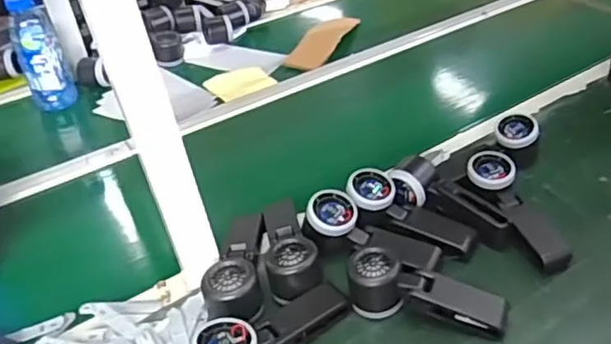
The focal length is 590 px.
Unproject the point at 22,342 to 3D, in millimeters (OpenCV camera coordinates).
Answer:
(-288, 174, 677)

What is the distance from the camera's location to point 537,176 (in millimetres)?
770

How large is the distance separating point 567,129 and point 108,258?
0.68 meters

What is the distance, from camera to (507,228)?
0.66 metres

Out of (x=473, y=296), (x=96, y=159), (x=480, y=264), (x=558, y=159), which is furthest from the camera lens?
(x=96, y=159)

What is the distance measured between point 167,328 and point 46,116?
26.33 inches

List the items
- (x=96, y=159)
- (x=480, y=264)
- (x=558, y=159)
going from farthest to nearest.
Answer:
(x=96, y=159), (x=558, y=159), (x=480, y=264)

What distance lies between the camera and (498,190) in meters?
0.70

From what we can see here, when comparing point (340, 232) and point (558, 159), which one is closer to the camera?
point (340, 232)

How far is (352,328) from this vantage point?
62.3cm

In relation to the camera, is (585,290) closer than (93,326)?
Yes

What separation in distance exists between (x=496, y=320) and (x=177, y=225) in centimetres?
34.1

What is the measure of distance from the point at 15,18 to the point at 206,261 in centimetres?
64.2

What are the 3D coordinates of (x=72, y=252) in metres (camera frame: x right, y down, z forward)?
(-0.315, 0.107, 0.877)

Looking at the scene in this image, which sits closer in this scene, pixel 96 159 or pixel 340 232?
pixel 340 232

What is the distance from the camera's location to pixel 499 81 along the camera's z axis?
6.838 ft

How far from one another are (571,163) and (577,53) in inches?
46.86

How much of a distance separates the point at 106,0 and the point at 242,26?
0.83 meters

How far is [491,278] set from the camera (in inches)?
25.27

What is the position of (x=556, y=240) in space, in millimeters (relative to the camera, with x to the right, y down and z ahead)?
(279, 76, 637)

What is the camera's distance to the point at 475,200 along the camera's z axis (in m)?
0.69

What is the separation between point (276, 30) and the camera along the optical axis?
1.35 meters

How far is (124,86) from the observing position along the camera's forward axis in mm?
552
